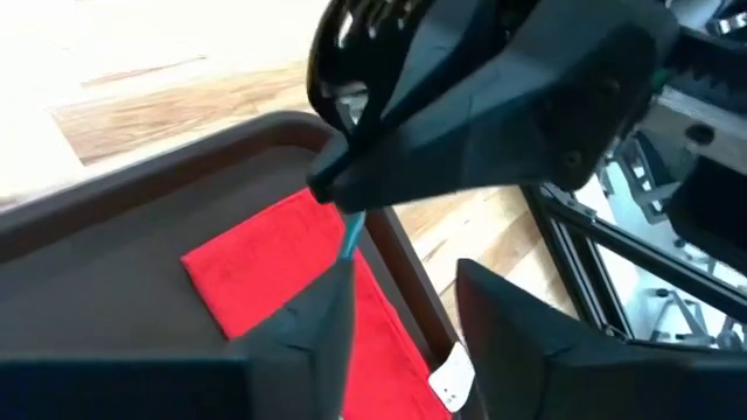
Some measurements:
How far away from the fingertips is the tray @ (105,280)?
200 millimeters
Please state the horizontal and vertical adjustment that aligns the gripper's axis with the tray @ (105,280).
left 168 millimeters and down 56 millimeters
